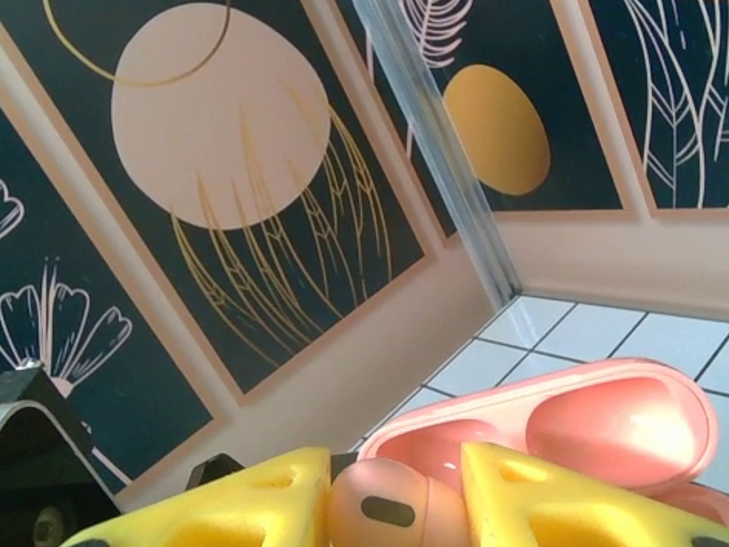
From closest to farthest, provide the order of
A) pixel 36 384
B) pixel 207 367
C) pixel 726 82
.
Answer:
pixel 36 384
pixel 726 82
pixel 207 367

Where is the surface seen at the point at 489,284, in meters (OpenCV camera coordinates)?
(0.187, 0.016, 0.907)

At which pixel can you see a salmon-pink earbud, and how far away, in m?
(373,512), 0.082 m

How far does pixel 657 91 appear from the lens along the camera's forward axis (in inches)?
22.17

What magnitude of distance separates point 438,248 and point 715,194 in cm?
37.3

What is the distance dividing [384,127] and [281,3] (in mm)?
198

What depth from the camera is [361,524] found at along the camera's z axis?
0.269 feet

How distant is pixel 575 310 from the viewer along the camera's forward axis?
0.76 meters

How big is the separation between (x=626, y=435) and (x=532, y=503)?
0.127ft

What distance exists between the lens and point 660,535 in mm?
63

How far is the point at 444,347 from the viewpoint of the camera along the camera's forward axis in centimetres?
82.9

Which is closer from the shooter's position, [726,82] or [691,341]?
[726,82]

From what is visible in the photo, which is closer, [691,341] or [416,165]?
[691,341]

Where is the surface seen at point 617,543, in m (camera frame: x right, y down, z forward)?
(0.029, 0.031, 0.069)

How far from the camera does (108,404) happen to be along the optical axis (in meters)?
0.65

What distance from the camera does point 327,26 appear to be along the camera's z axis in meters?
0.75

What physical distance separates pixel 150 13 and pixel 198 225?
23.2cm

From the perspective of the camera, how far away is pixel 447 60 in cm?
75.4
